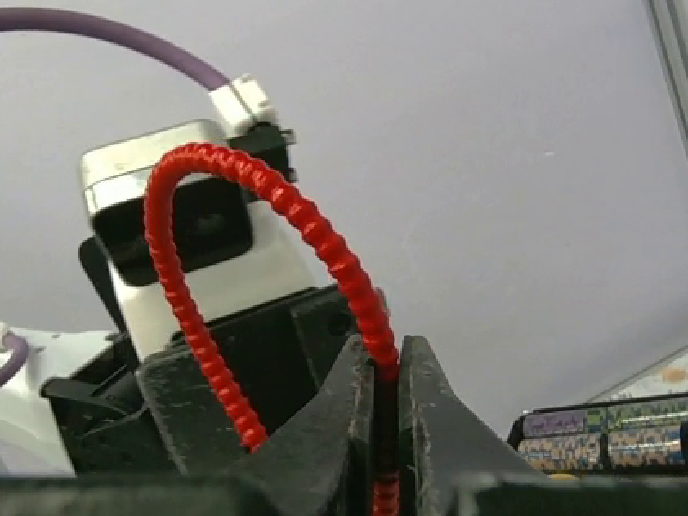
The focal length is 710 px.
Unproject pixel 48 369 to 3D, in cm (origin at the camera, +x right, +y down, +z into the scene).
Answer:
(-14.6, 5.6, 35.9)

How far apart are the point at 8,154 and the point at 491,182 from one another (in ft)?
1.683

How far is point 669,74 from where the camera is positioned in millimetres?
836

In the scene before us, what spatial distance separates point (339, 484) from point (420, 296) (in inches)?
30.03

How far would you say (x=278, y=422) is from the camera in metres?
0.212

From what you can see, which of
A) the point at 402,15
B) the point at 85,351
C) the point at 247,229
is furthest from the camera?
the point at 402,15

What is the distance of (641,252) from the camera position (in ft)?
2.888

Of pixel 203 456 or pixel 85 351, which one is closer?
pixel 203 456

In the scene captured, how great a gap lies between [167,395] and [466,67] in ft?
2.212

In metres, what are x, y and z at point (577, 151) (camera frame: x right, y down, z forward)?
(0.282, -0.129, 0.837)

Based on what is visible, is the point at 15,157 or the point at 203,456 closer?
the point at 203,456

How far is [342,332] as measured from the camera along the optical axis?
20.7 centimetres

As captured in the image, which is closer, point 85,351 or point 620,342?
point 85,351

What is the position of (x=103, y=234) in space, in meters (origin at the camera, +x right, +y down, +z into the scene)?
(-0.065, -0.006, 0.195)

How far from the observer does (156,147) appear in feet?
0.651

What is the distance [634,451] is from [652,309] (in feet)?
1.039

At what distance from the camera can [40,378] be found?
1.167ft

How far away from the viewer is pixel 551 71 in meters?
0.811

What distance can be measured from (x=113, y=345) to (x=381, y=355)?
0.890 ft

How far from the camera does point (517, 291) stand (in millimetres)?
856

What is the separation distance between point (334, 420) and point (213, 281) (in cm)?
13.0

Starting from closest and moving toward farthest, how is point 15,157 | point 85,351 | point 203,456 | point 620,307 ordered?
point 203,456, point 85,351, point 15,157, point 620,307

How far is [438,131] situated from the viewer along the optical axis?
79.9cm
